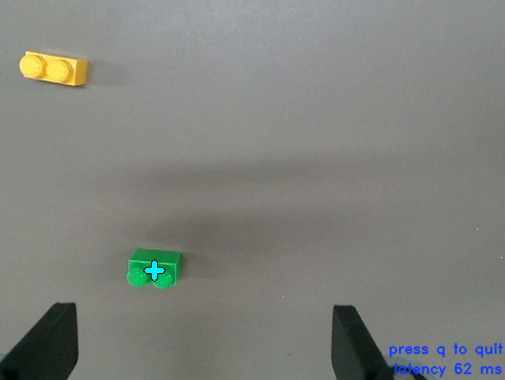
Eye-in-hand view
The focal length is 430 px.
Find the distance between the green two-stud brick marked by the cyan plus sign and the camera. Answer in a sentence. It's 55.4 cm away.
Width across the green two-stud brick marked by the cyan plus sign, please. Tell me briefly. 6.9 cm
